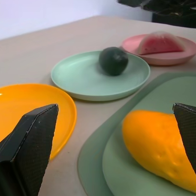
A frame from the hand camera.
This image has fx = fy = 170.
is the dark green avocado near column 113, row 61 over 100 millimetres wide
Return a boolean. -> False
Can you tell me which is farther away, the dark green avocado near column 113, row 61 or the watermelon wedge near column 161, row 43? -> The watermelon wedge is more distant.
